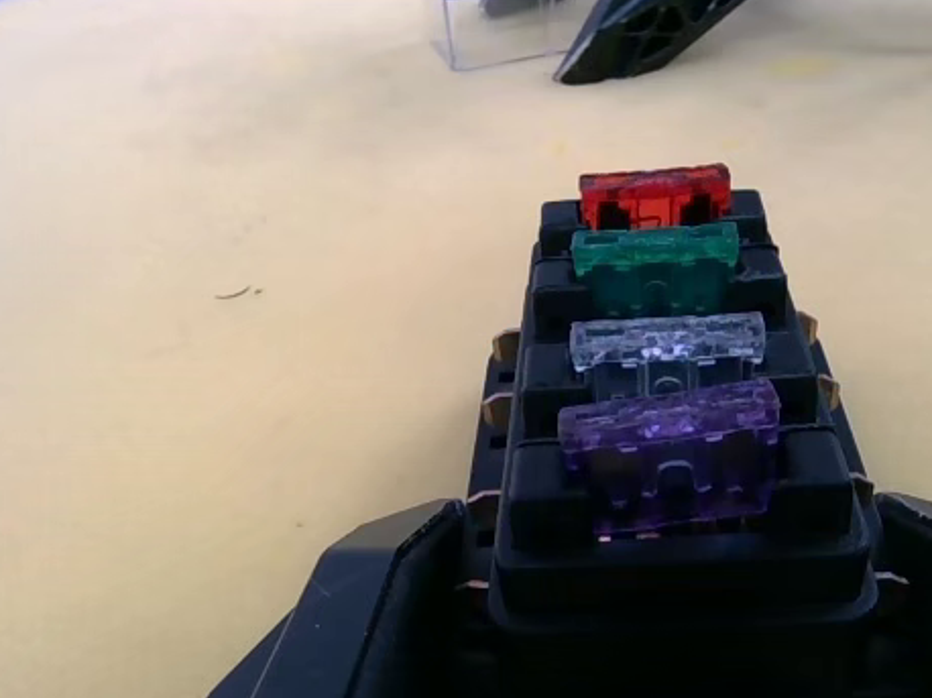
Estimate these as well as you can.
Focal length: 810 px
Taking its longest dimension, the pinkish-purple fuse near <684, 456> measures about 2cm.
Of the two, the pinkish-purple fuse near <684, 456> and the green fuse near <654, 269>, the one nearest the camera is the pinkish-purple fuse.
